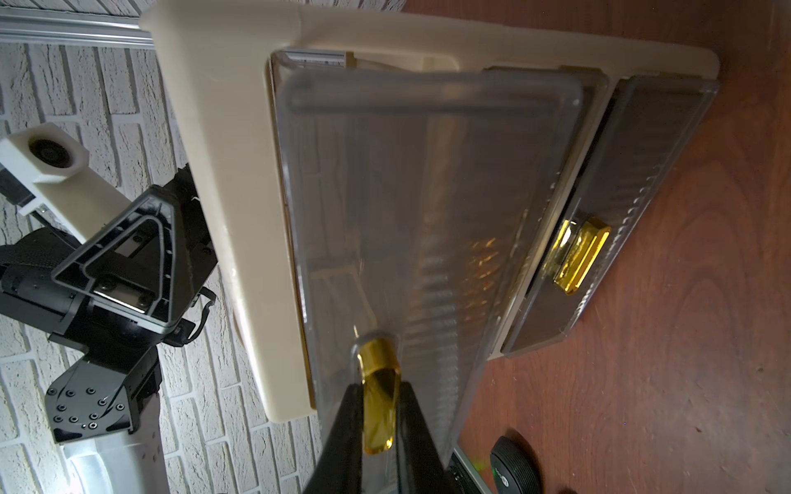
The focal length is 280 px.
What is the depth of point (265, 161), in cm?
7.8
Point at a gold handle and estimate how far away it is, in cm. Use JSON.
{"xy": [594, 232], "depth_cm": 14.7}
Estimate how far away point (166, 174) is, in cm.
51.4
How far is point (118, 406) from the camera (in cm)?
25.2
